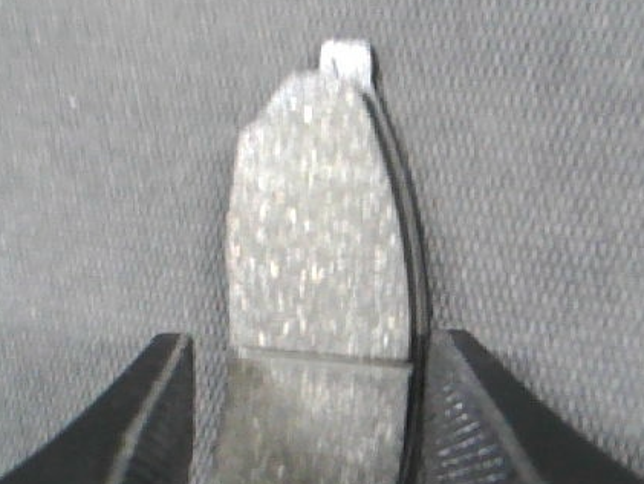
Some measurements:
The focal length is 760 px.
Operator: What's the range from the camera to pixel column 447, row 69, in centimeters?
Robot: Maybe 14.2cm.
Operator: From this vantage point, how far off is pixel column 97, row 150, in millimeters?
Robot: Roughly 162mm from the viewpoint.
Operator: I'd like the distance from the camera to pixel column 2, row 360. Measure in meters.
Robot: Estimated at 0.168m.
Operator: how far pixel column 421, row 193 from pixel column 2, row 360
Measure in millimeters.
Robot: Estimated: 99mm.
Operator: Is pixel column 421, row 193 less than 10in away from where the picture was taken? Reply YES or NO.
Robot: YES
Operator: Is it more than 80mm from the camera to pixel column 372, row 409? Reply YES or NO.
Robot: YES
